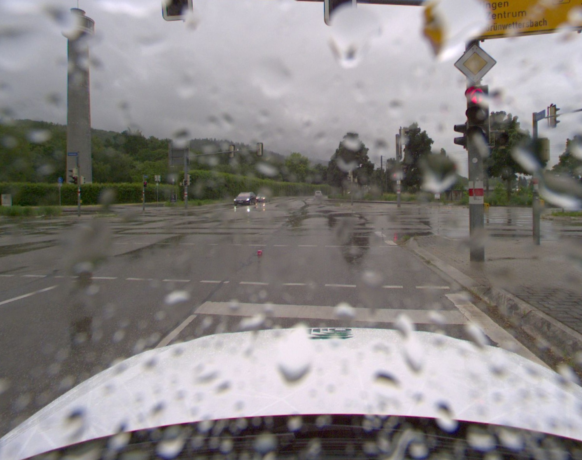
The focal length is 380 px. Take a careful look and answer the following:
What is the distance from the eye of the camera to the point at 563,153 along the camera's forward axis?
159 ft

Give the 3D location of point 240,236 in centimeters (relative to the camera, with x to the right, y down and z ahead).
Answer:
(-161, 17, 1246)

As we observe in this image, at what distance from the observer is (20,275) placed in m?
7.52

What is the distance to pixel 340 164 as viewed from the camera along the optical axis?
170ft

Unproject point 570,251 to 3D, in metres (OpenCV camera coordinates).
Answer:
(6.37, 0.48, 8.25)

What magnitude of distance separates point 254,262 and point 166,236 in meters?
5.85

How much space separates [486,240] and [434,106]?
15.6ft

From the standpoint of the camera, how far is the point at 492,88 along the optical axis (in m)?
7.04

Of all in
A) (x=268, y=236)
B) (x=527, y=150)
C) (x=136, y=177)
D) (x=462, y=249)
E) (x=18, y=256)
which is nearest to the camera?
(x=462, y=249)

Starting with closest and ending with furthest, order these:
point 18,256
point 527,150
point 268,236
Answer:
1. point 18,256
2. point 268,236
3. point 527,150

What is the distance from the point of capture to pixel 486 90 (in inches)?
278

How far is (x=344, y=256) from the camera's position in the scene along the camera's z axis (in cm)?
838

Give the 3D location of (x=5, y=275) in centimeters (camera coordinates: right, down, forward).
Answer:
(-530, 78, 757)

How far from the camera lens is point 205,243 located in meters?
11.3

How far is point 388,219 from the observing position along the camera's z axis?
57.9 feet

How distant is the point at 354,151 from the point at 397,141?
20526mm

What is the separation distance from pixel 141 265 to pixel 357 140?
47.1 m

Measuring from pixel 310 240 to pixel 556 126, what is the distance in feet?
63.0

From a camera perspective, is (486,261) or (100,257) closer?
(486,261)

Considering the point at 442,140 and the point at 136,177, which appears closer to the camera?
the point at 442,140

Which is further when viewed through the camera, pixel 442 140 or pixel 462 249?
pixel 462 249

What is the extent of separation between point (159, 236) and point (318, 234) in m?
5.43

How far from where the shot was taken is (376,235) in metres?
12.1
